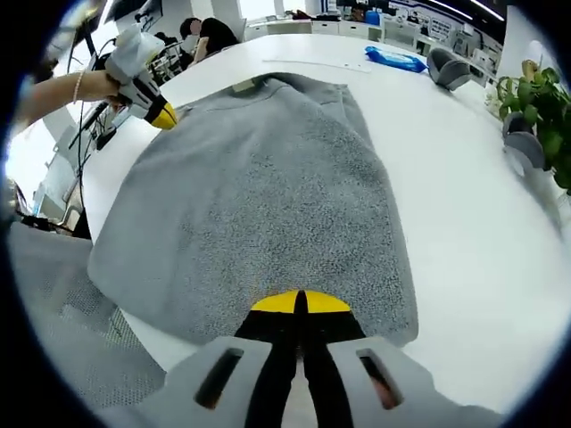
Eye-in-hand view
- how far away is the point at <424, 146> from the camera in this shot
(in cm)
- Its depth is about 18.4 cm.
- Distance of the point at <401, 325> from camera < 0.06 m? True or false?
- false
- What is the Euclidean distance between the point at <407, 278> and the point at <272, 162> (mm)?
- Looks like 148 mm.
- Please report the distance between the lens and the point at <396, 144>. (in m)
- Close to 0.187 m.
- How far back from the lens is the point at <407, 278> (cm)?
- The point at <407, 278> sits about 11.1 cm away.
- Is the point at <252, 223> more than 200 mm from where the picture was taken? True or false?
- false
